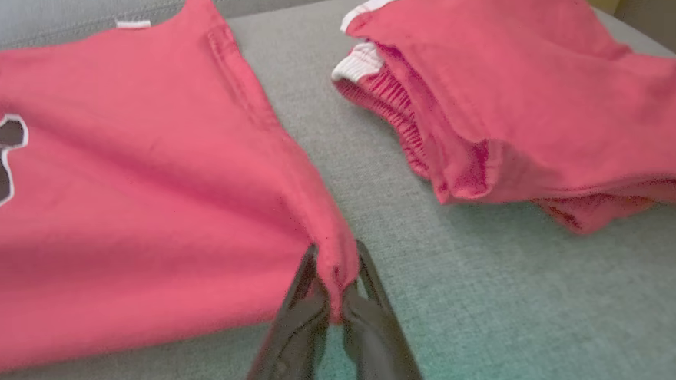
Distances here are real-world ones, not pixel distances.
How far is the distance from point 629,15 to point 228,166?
648mm

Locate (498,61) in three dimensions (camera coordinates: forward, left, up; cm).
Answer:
(15.9, -6.5, 5.2)

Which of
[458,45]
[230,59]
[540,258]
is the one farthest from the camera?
[230,59]

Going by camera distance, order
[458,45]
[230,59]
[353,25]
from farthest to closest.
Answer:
[230,59], [353,25], [458,45]

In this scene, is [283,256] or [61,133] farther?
[61,133]

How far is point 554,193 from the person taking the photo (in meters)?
0.129

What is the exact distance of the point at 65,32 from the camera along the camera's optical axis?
427 millimetres

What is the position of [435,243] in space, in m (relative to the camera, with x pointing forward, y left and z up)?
(0.144, -0.037, -0.021)

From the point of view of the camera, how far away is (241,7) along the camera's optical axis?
45.4 centimetres

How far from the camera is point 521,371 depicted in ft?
0.371

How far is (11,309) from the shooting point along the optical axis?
0.395 ft

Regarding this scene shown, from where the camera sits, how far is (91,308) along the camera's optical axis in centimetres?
11.9

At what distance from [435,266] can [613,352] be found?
61 mm

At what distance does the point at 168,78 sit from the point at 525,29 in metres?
0.191

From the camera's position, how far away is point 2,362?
4.35 inches

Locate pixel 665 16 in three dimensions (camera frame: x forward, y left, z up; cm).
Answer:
(50.3, -42.9, 22.8)

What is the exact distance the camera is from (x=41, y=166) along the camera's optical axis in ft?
0.540

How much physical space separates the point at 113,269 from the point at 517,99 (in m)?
0.158

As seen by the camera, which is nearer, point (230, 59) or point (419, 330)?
point (419, 330)

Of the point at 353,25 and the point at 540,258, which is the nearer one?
the point at 540,258

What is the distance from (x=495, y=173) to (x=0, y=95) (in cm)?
25.6

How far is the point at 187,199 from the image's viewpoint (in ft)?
0.486

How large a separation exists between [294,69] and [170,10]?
295mm
